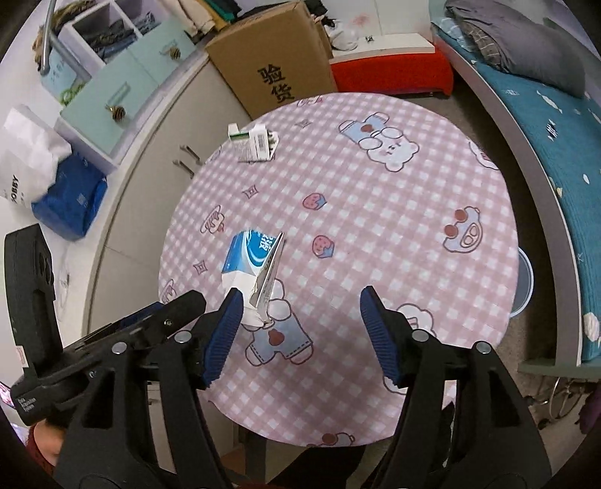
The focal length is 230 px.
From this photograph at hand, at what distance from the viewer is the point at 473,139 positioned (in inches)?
38.49

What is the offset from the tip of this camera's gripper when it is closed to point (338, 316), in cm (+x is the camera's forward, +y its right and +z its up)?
(10.9, 3.8, -5.5)

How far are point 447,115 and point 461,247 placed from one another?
4.464ft

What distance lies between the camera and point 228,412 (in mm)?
223

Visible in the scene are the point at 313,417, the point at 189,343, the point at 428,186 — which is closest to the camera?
the point at 189,343

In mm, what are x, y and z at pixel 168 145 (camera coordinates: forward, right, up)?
(633, -437, 284)

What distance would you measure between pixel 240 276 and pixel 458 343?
0.26m

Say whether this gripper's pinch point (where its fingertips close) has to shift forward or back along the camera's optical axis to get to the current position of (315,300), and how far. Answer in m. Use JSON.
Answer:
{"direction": "forward", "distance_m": 0.125}

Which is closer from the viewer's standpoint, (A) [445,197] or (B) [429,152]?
(A) [445,197]

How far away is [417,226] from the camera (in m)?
0.25

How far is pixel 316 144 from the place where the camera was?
354 millimetres

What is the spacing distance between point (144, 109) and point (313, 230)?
806mm

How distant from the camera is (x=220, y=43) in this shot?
0.68m

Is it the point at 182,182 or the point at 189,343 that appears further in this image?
the point at 182,182

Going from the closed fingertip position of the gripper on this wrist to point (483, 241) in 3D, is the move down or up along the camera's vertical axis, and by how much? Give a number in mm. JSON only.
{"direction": "up", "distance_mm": 26}

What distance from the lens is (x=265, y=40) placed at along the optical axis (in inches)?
27.07

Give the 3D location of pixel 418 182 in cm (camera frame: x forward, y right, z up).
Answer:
(26.6, 14.9, 6.3)

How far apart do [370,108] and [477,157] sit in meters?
0.20

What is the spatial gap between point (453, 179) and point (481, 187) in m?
0.04

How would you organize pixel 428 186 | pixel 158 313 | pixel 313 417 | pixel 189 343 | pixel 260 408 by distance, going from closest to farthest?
pixel 189 343
pixel 158 313
pixel 313 417
pixel 260 408
pixel 428 186

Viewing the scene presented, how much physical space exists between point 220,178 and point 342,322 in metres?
0.32

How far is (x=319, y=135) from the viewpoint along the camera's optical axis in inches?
14.18

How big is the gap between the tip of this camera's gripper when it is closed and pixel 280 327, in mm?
148

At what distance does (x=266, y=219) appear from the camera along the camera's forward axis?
12.80 inches

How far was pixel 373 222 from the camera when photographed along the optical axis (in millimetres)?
267

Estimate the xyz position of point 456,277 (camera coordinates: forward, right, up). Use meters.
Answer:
(0.207, 0.166, -0.050)

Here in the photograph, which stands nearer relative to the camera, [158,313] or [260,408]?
[158,313]
